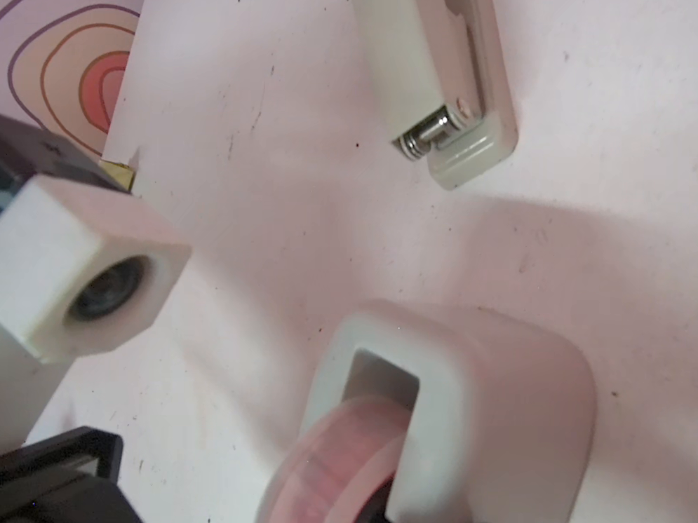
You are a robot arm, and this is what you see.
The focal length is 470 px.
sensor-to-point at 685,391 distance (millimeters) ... 96
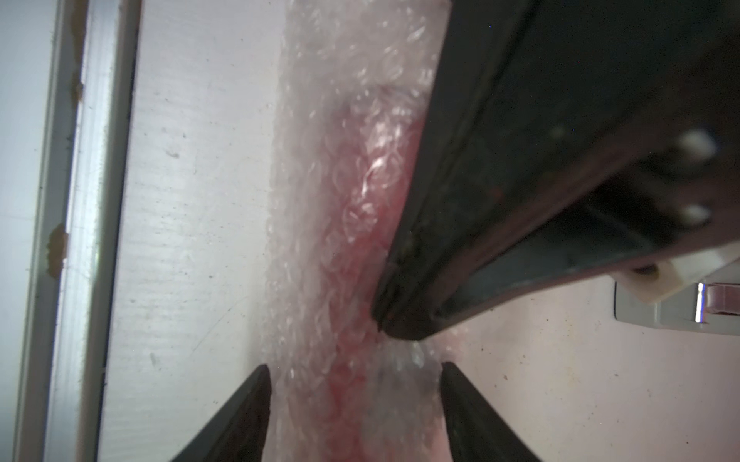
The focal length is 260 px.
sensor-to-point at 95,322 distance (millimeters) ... 103
